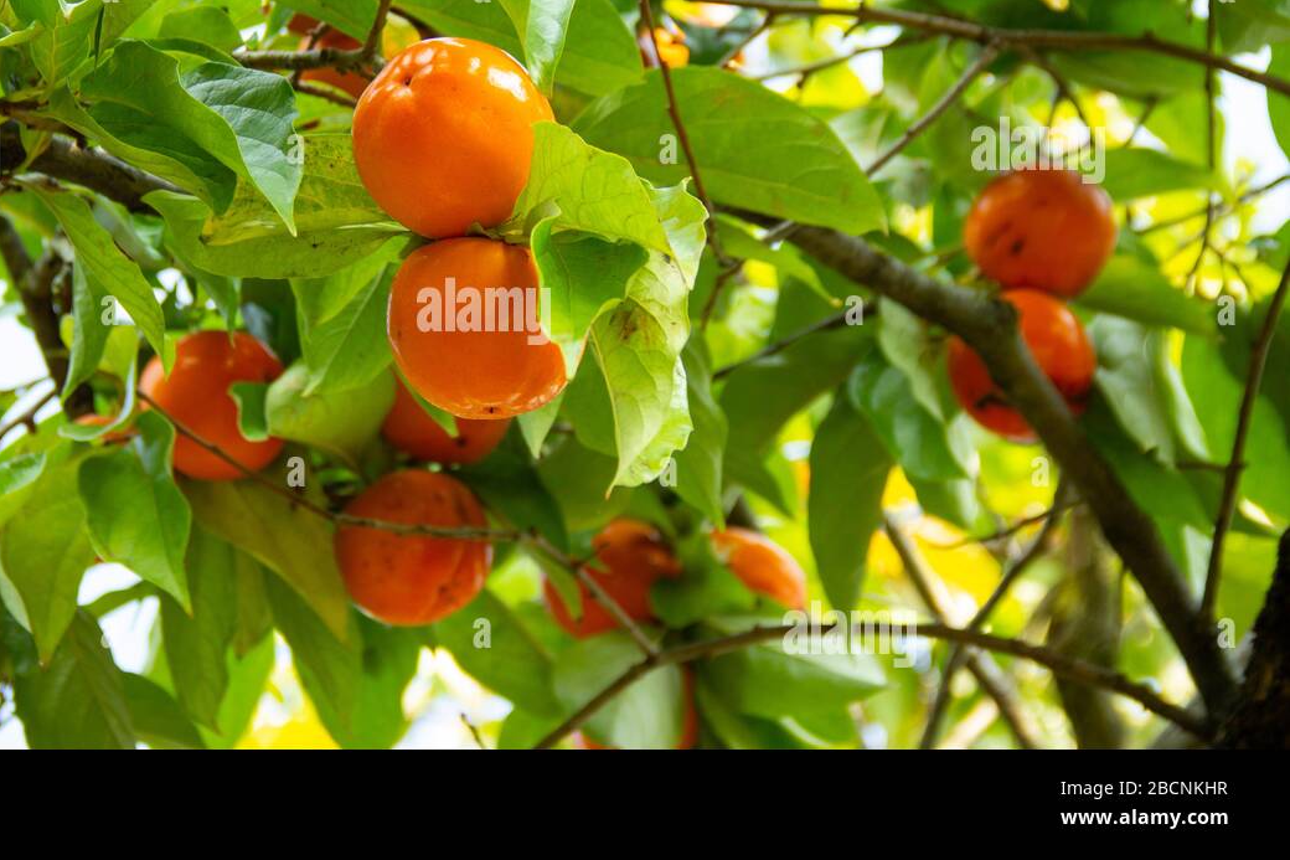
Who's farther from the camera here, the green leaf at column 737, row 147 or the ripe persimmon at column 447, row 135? the green leaf
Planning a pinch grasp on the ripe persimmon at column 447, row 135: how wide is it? 6.4 cm
